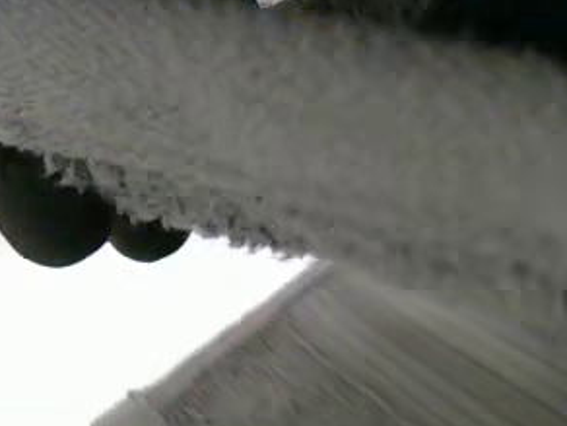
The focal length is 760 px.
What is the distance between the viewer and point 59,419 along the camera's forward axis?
270mm

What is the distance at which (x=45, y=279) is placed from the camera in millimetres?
397

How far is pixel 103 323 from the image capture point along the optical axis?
31.4 cm

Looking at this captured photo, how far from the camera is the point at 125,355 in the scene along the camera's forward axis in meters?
0.285

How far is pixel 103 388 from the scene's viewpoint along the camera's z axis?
0.891 feet

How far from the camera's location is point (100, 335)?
308mm
